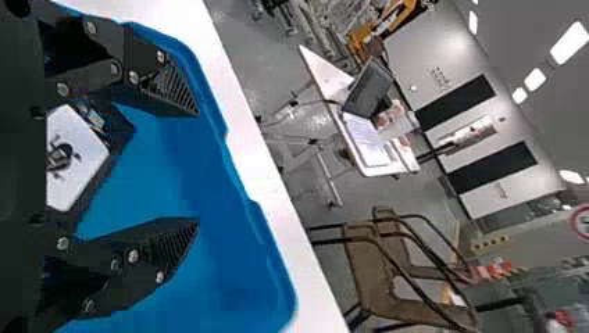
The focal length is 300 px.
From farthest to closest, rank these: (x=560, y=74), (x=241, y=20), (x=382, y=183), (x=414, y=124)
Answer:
(x=560, y=74), (x=382, y=183), (x=241, y=20), (x=414, y=124)

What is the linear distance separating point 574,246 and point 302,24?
696.6 cm

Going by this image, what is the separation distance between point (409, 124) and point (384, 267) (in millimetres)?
758

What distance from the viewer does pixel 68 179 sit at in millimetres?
227

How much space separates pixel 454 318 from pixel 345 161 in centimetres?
84.2

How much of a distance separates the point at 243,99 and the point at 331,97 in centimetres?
70.6

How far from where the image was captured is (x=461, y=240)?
22.394 feet

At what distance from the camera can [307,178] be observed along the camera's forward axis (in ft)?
7.417

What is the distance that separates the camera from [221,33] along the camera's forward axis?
2356 mm

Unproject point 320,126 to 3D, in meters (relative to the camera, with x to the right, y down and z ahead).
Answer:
(0.214, -0.392, 3.096)

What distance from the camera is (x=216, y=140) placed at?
12.99 inches

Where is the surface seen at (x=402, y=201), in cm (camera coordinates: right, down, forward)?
(144.9, 51.9, 424.5)

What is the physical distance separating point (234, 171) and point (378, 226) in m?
1.517

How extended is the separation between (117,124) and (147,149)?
55 mm

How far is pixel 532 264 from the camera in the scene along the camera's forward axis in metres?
6.485

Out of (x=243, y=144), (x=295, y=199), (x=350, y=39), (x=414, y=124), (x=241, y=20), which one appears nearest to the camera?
(x=243, y=144)

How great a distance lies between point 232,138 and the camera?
469mm

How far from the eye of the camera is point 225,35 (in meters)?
2.391

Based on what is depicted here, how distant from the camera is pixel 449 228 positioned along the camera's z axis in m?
6.391

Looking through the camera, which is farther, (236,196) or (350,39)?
(350,39)

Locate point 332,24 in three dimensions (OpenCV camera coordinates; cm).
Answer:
(59.2, -250.1, 532.5)

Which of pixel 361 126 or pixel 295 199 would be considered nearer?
pixel 361 126

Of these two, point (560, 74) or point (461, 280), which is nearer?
point (461, 280)
